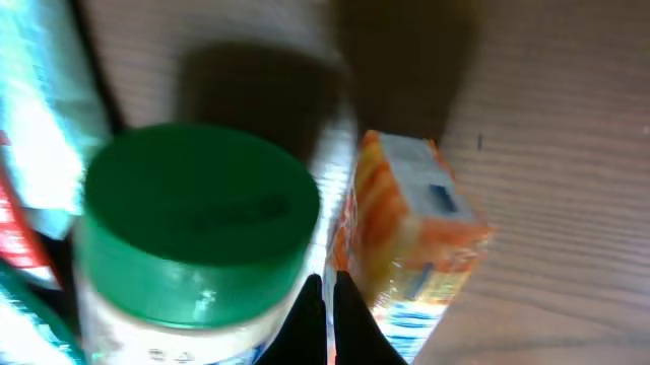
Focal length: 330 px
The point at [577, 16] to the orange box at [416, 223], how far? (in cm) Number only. 8.0
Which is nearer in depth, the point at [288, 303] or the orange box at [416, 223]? orange box at [416, 223]
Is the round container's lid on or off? On
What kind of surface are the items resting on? A brown, wood-like surface
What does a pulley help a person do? A pulley helps a person lift a load by changing the direction of the pull or reducing the force needed.
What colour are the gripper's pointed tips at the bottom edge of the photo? Black
